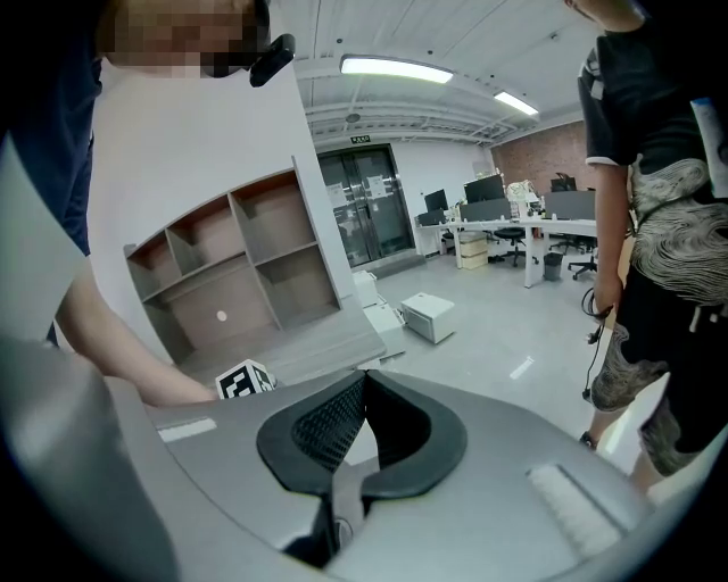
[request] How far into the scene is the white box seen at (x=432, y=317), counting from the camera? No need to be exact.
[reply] Maybe 121 cm.
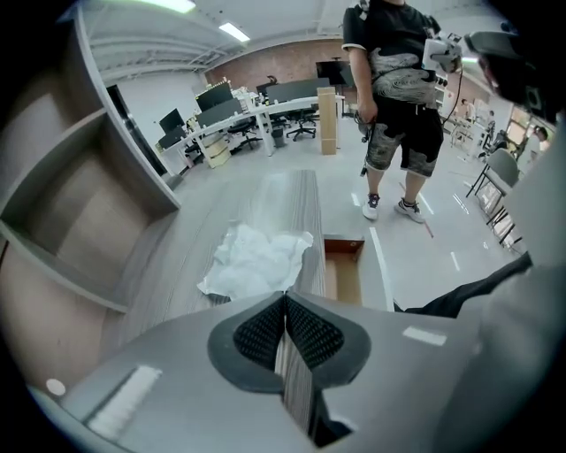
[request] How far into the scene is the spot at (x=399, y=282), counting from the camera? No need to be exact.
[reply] Maybe 61 cm.
